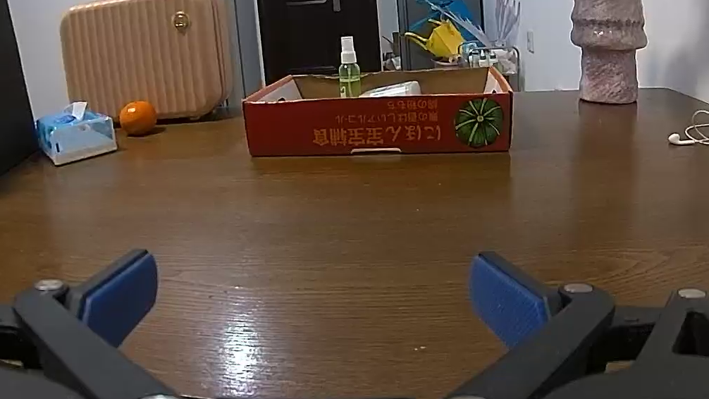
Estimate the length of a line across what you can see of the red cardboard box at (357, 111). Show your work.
Actual span: about 32.5 cm
Edge pixels: (243, 114), (511, 109)
Apparent span = sqrt((511 - 243)^2 + (114 - 109)^2) = 268 px
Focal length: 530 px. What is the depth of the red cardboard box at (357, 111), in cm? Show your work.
Depth = focal length * actual span / apparent span = 530 * 32.5 / 268 = 64.3 cm
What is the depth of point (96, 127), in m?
0.74
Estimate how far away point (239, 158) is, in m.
0.67
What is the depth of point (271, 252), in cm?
40.6
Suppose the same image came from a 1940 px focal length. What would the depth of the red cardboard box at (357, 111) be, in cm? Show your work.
Depth = focal length * actual span / apparent span = 1940 * 32.5 / 268 = 235.3 cm
